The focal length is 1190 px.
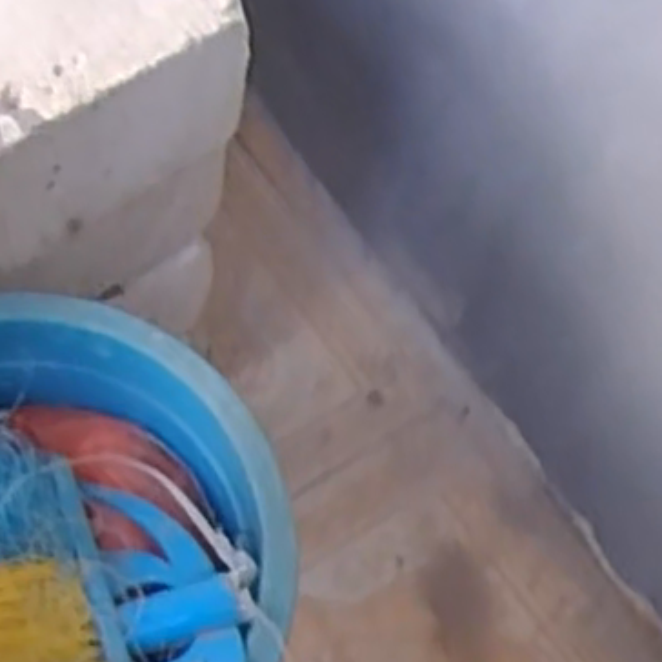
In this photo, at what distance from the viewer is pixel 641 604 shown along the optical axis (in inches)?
34.95

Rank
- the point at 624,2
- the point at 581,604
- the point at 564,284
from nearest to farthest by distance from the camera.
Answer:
the point at 624,2 < the point at 564,284 < the point at 581,604

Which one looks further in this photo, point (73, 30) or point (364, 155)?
point (364, 155)

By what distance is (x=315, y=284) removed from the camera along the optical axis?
98.6 cm

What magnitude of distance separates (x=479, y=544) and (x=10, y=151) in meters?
0.512

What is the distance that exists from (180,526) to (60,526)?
6.2cm

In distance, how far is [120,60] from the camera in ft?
1.822

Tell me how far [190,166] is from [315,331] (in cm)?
31.8

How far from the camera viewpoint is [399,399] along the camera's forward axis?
37.10 inches

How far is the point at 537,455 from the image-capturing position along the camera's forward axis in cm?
92.1

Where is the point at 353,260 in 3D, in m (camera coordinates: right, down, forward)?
(0.017, -0.056, 0.983)

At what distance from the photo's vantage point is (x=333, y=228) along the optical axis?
0.997m

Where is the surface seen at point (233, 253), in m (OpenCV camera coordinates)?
(-0.083, -0.065, 1.017)

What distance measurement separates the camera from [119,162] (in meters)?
0.610

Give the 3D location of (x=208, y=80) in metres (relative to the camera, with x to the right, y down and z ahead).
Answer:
(-0.063, -0.126, 0.617)

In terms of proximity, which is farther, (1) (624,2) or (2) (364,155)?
(2) (364,155)

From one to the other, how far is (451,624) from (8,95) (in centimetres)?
52.1

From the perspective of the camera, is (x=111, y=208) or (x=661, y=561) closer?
(x=111, y=208)

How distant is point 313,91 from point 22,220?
40.7cm

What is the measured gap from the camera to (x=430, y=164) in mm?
862

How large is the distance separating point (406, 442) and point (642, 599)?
0.688ft

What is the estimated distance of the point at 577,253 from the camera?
76.2cm

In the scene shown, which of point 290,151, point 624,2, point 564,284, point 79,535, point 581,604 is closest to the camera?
point 79,535
